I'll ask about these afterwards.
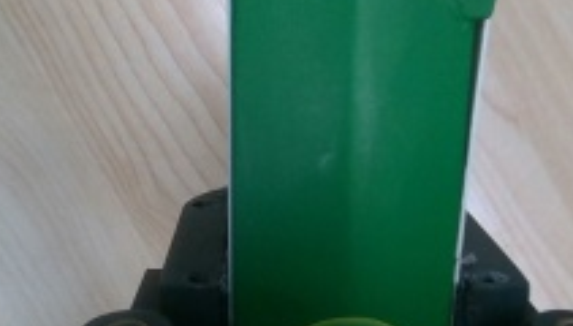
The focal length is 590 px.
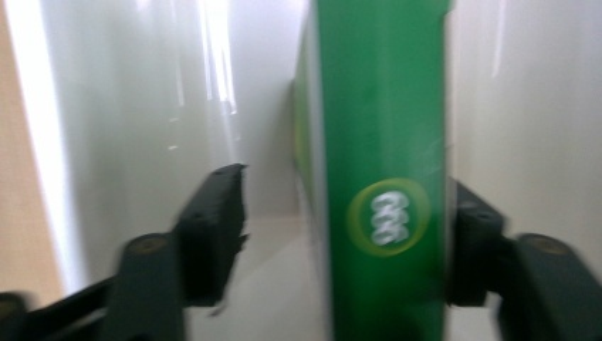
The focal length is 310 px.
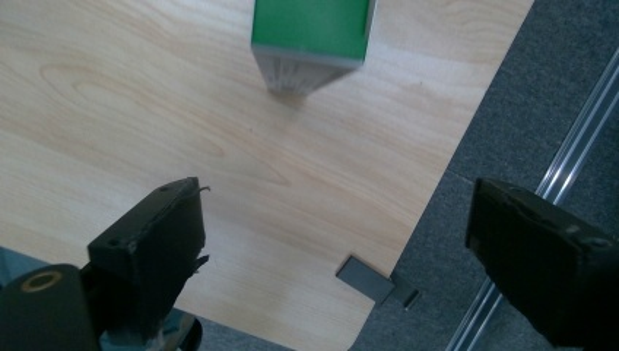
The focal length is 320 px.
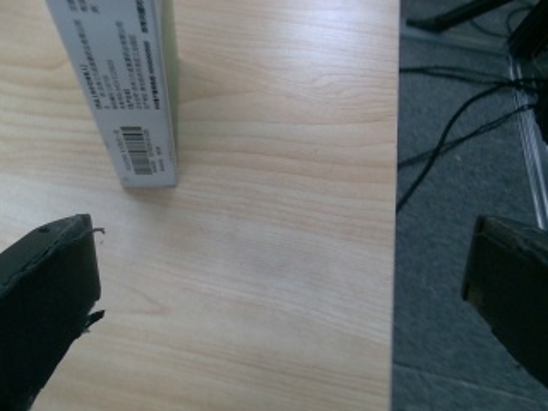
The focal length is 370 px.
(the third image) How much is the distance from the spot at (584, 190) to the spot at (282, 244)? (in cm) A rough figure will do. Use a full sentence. A string stretched from the spot at (584, 190) to the spot at (282, 244) would measure 113 centimeters.
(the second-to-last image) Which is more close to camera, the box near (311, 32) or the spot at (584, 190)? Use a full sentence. Of the box near (311, 32) and the spot at (584, 190), the shallower in depth is the box near (311, 32).
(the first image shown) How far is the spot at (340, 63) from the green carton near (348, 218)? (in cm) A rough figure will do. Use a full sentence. As the crow flies, the spot at (340, 63) to the green carton near (348, 218) is 2 centimeters.
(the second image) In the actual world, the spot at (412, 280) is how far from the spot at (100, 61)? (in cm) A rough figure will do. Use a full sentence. A string stretched from the spot at (412, 280) to the spot at (100, 61) would measure 21 centimeters.
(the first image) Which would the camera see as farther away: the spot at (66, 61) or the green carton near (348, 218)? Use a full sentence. Seen from the camera, of the spot at (66, 61) and the green carton near (348, 218) the further one is the spot at (66, 61).
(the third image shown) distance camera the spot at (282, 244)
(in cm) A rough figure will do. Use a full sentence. In camera coordinates, the spot at (282, 244) has a depth of 23 centimeters.
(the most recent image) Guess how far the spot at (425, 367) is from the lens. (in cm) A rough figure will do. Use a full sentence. Along the camera's viewing axis, the spot at (425, 367) is 78 centimeters out.
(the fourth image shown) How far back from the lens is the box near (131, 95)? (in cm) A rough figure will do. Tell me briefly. The box near (131, 95) is at a depth of 13 centimeters.
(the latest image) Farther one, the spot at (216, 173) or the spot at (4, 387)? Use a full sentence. Measured from the camera, the farther of the spot at (216, 173) and the spot at (4, 387) is the spot at (216, 173).
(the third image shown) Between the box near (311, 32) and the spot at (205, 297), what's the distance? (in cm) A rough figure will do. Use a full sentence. As the crow flies, the box near (311, 32) to the spot at (205, 297) is 22 centimeters.
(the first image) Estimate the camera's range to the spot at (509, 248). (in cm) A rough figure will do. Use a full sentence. Seen from the camera, the spot at (509, 248) lies at a depth of 29 centimeters.
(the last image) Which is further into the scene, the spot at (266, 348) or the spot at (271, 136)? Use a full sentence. Of the spot at (266, 348) and the spot at (271, 136), the more remote from the camera is the spot at (271, 136).
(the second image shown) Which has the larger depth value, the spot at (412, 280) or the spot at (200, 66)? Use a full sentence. Depth comparison of the spot at (412, 280) and the spot at (200, 66): the farther is the spot at (200, 66).
